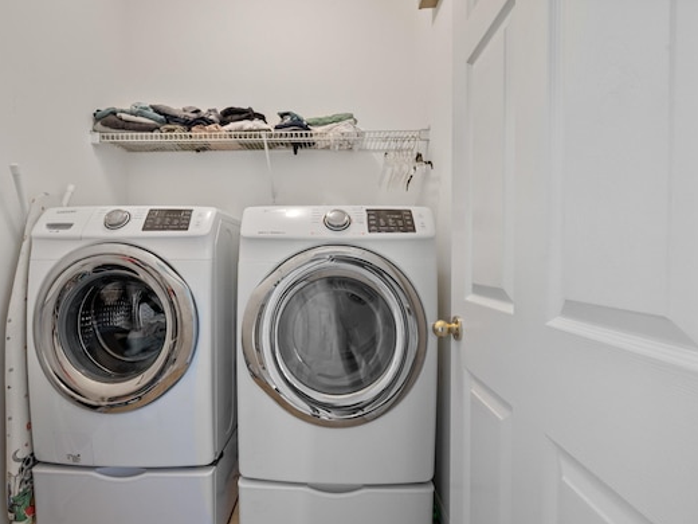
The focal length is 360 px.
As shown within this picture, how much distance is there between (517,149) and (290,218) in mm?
777

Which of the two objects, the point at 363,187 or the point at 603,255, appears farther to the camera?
the point at 363,187

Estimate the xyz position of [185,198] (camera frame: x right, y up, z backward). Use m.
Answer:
(-0.92, 0.36, -1.95)

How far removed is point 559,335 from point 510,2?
0.58 metres

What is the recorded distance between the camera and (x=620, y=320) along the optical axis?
0.44 m

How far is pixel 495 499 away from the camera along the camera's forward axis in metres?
0.74

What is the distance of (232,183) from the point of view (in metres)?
1.97

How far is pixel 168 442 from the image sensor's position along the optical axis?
1.17 m

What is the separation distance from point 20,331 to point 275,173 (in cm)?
131

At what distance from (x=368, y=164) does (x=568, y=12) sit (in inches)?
58.9

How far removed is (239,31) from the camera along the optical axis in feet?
6.47

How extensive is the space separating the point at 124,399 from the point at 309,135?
4.41 ft

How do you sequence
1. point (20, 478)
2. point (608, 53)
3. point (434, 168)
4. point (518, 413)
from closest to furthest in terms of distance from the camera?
point (608, 53) → point (518, 413) → point (20, 478) → point (434, 168)

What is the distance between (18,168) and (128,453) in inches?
42.7

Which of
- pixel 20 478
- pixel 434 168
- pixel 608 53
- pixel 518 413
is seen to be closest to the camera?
pixel 608 53

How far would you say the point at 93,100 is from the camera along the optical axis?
168 cm

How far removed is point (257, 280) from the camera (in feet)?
3.97

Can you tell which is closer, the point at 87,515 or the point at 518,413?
the point at 518,413

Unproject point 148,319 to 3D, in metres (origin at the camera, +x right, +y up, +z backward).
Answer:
(-0.75, -0.21, -1.28)

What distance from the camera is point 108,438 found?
1160 millimetres

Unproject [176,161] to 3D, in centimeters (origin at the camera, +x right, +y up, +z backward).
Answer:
(-98, 56, -196)

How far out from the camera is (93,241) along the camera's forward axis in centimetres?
117

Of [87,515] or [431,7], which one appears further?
[431,7]
